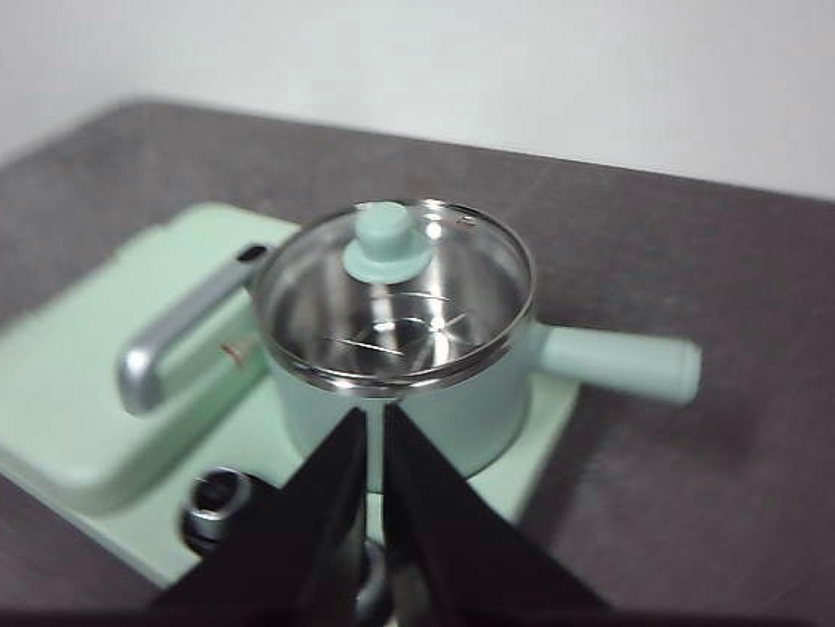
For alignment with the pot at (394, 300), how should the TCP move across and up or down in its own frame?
right by 0.6 in and down by 4.0 in

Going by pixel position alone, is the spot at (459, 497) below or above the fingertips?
below

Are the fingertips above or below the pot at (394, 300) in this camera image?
below

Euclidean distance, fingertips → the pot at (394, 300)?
around 11.9 in

